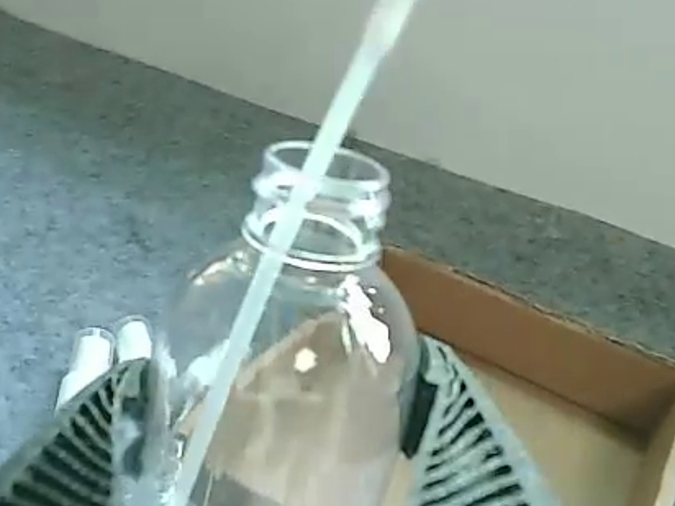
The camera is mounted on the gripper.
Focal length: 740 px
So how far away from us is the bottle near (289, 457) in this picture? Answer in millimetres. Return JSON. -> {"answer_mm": 114}
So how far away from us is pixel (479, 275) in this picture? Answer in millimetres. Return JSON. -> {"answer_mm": 416}
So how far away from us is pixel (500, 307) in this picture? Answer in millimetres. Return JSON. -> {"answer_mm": 341}
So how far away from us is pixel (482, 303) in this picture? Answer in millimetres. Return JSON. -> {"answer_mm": 346}
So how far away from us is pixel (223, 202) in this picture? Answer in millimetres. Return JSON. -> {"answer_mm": 447}
